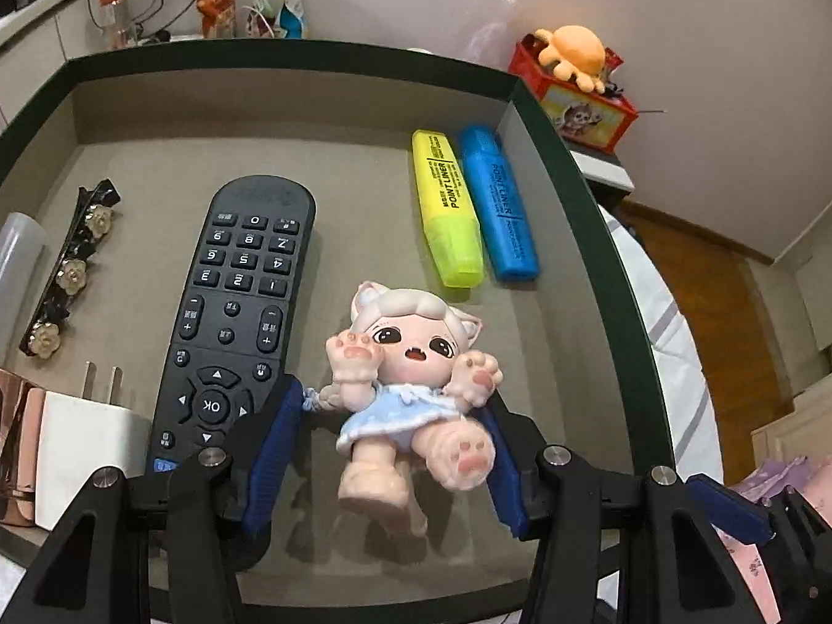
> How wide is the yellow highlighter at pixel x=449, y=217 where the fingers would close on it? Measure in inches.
1.0 in
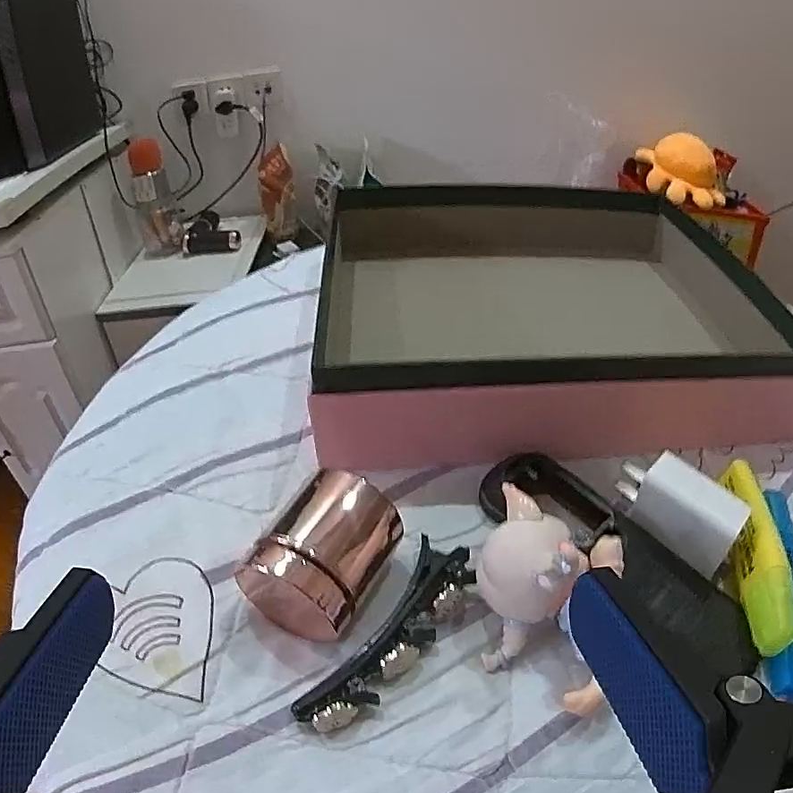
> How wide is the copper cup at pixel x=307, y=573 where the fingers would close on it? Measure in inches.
1.6 in
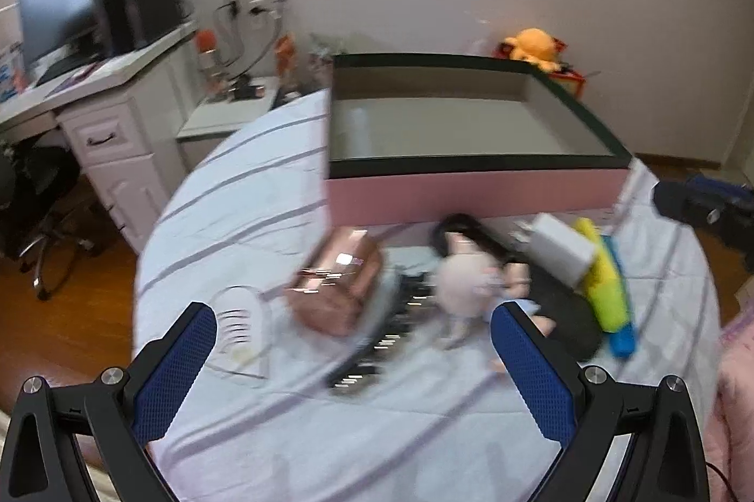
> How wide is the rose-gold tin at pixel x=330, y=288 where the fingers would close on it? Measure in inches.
1.5 in
